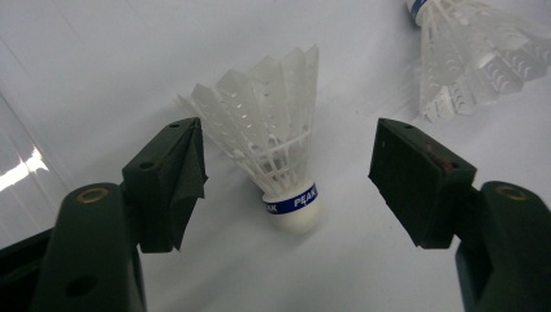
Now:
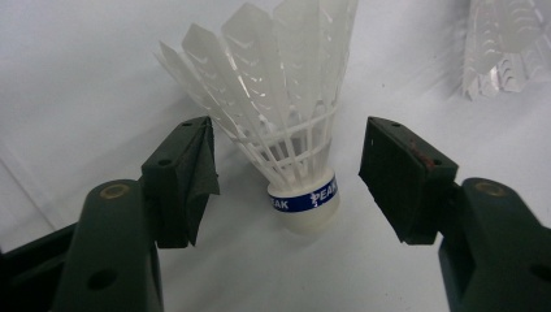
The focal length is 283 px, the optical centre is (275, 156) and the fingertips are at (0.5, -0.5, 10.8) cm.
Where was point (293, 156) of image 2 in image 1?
[276, 170]
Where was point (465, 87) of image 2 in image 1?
[423, 112]
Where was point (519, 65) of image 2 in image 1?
[467, 93]
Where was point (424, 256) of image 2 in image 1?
[403, 253]
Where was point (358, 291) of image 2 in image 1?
[345, 284]
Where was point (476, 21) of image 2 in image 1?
[424, 60]
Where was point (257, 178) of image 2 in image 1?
[253, 190]
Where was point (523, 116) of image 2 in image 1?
[476, 134]
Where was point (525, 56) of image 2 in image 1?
[471, 85]
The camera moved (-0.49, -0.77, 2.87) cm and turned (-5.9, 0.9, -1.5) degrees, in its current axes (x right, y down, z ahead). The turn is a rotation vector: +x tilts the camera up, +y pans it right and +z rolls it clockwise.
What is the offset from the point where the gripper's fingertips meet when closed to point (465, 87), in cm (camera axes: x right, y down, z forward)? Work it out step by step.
Match in image 1: (423, 112)
Lens distortion: small
Corrected for the turn = (423, 112) rotated by (5.9, -0.9, 1.5) degrees = (422, 86)
Parallax in x = 422 − 465 = -43 px
Pixels from centre = 422 − 275 = 147 px
Depth = (focal length × move right − pixels from centre × move ahead) / parallax = (283 × (-0.49) − 147 × 2.87) / (-43) = (-138.67 − 421.89) / (-43) = -560.56 / (-43) = 13.0 cm
Right of the camera = (x − centre x) × depth / focal length = (465 − 275) × 13.0 / 283 = 8.7 cm
Down from the camera = (y − centre y) × depth / focal length = (87 − 156) × 13.0 / 283 = -3.2 cm
From the fingertips = (right, down, depth) − fingertips = (8.7, -3.2, 13.0) − (0.5, -0.5, 10.8) = (8.2, -2.7, 2.2) cm
Between the fingers? no
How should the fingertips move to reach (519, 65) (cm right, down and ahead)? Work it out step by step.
Match in image 1: (467, 93)
Lens distortion: small
Corrected for the turn = (467, 93) rotated by (5.9, -0.9, 1.5) degrees = (468, 68)
Parallax in x = 468 − 519 = -51 px
Pixels from centre = 468 − 275 = 193 px
Depth = (focal length × move right − pixels from centre × move ahead) / parallax = (283 × (-0.49) − 193 × 2.87) / (-51) = (-138.67 − 553.91) / (-51) = -692.58 / (-51) = 13.6 cm
Right of the camera = (x − centre x) × depth / focal length = (519 − 275) × 13.6 / 283 = 11.7 cm
Down from the camera = (y − centre y) × depth / focal length = (65 − 156) × 13.6 / 283 = -4.4 cm
From the fingertips = (right, down, depth) − fingertips = (11.7, -4.4, 13.6) − (0.5, -0.5, 10.8) = (11.2, -3.9, 2.8) cm
Between the fingers? no
